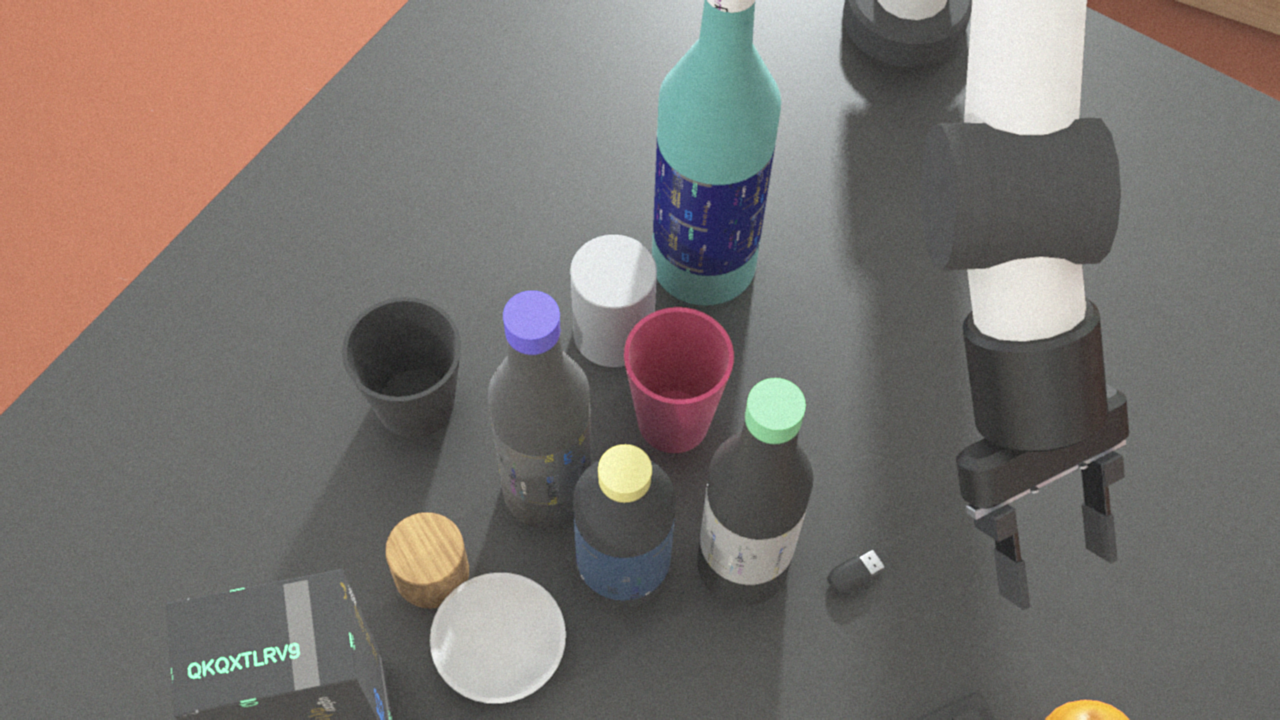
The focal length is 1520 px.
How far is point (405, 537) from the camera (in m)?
0.953
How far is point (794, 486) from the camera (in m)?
0.849
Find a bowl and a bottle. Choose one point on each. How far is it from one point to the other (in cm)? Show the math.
Bowl: at (497, 638), depth ≈ 96.5 cm
Bottle: at (756, 499), depth ≈ 84.7 cm
Gap in the image plane ≈ 18.4 cm
Depth gap = 96.5 - 84.7 = 11.8 cm
Distance = √(gap in the image plane² + depth gap²) = √(18.4² + 11.8²) = 21.9 cm
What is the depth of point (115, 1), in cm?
202.2
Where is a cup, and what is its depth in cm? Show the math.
Location: (405, 363)
Edge pixels: (371, 307), (449, 416)
Size in pixels = √((449 - 371)² + (416 - 307)²) = 134 px
Real size ≈ 8.9 cm
Distance = focal length × real size / size in pixels = 1520 × 8.9 / 134 = 101.0 cm
